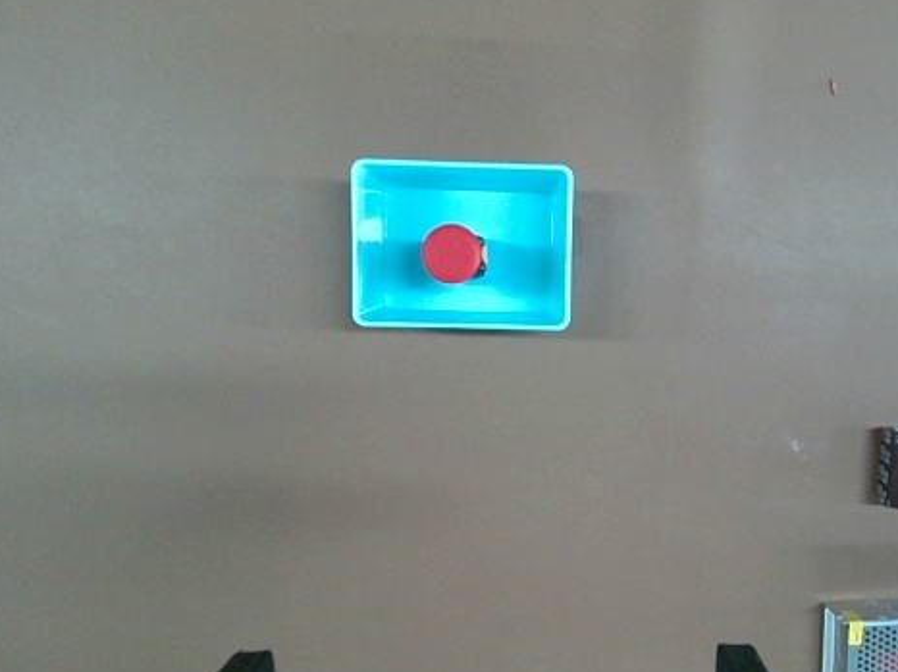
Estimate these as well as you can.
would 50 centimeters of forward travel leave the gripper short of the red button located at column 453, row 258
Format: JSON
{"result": false}

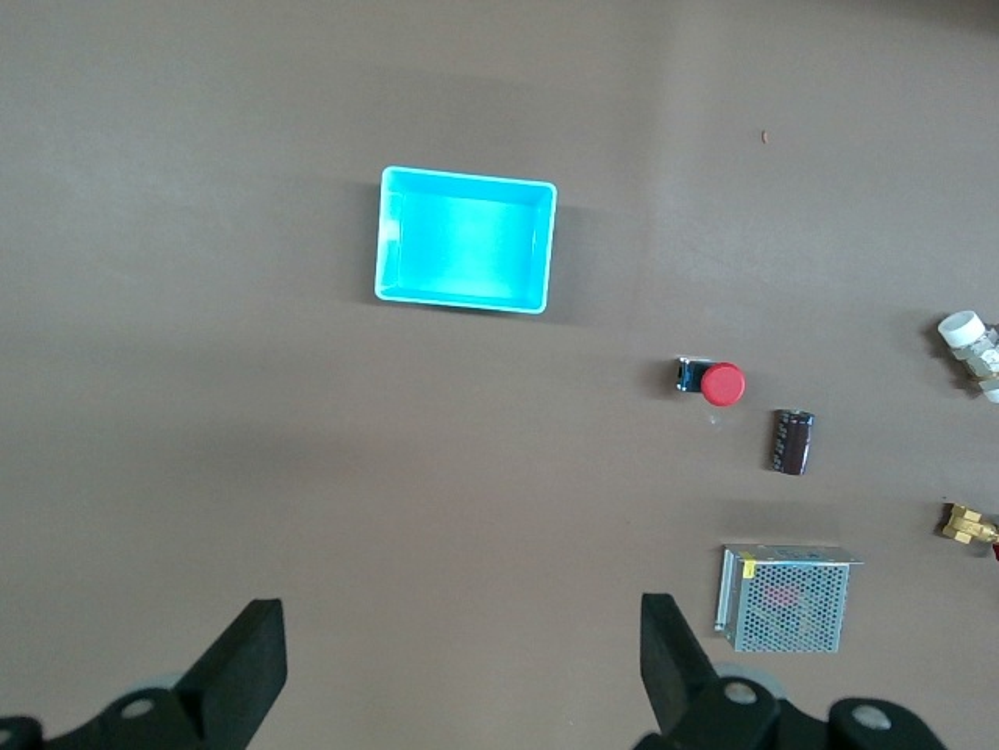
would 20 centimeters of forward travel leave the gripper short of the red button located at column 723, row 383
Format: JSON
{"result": true}

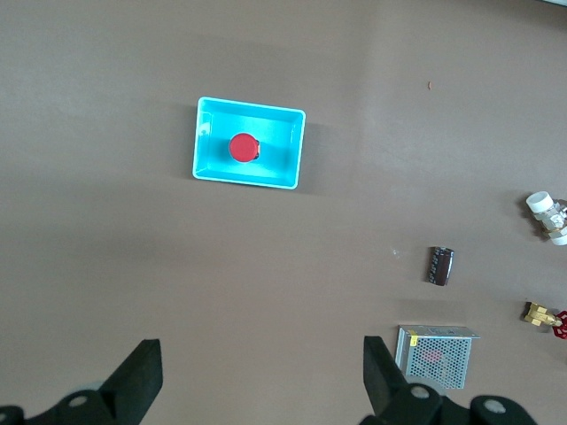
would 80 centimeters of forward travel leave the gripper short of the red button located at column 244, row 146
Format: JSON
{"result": false}

